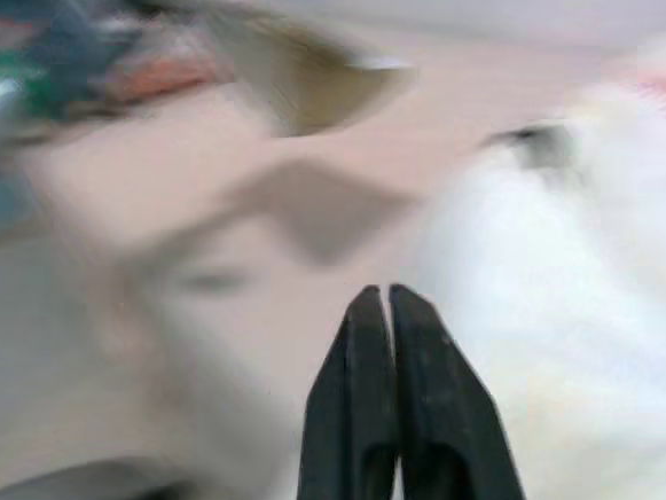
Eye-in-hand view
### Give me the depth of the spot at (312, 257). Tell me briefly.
Roughly 46.6 cm.

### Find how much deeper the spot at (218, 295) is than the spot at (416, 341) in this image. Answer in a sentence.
The spot at (218, 295) is farther by 37.4 cm.

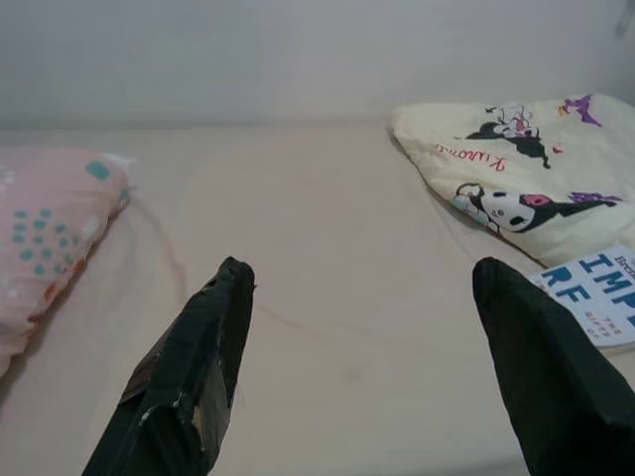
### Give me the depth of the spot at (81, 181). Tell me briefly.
Roughly 62.2 cm.

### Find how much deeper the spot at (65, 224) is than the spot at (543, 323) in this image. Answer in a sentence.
The spot at (65, 224) is farther by 48.9 cm.

